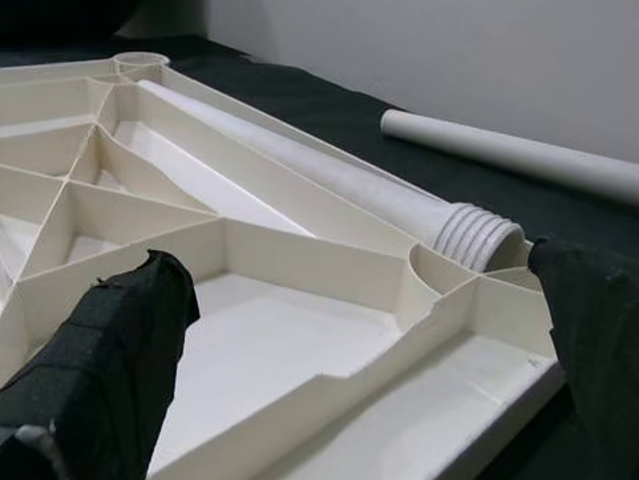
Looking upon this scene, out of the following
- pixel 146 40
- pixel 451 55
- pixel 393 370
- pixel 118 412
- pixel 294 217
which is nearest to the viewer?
pixel 118 412

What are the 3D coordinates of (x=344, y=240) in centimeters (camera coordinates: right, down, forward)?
(1.4, 0.0, 30.9)

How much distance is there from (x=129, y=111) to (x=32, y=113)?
0.245ft

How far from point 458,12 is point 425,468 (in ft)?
1.572

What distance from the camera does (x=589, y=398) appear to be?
82 mm

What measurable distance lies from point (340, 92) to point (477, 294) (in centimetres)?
41.9

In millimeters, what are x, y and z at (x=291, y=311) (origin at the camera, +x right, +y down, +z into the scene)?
(-14, 35, 268)

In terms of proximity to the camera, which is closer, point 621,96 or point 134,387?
point 134,387

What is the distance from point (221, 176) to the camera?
385 millimetres

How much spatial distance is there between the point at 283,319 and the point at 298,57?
0.515 meters

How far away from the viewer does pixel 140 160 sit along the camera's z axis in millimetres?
347

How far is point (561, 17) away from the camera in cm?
47.4

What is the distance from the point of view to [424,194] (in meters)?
0.313

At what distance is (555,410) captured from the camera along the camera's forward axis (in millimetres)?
228

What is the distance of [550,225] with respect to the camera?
1.259 feet

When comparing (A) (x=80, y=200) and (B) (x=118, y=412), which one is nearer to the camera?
(B) (x=118, y=412)

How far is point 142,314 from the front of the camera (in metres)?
0.080

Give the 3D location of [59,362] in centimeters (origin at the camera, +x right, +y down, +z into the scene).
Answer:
(-3.2, 1.5, 6.6)

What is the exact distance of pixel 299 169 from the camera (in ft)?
1.150

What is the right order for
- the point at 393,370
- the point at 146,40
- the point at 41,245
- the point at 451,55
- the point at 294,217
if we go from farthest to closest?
the point at 146,40 → the point at 451,55 → the point at 294,217 → the point at 41,245 → the point at 393,370

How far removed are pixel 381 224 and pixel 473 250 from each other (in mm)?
55

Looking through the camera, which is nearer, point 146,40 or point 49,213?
point 49,213

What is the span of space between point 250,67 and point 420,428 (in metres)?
0.576
